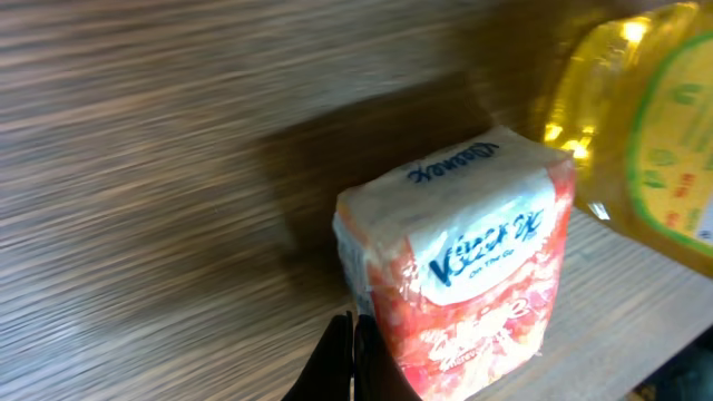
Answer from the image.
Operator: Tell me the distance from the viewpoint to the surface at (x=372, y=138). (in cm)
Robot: 8.5 centimeters.
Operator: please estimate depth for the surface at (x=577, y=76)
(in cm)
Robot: 10.0 centimeters.
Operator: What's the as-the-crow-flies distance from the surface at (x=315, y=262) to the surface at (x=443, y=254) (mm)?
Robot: 34 millimeters.
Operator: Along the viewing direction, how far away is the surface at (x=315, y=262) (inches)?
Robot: 3.7 inches.
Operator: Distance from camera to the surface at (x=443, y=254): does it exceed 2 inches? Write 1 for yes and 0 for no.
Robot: 1
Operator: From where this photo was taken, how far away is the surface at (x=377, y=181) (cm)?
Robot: 8.6 centimeters.
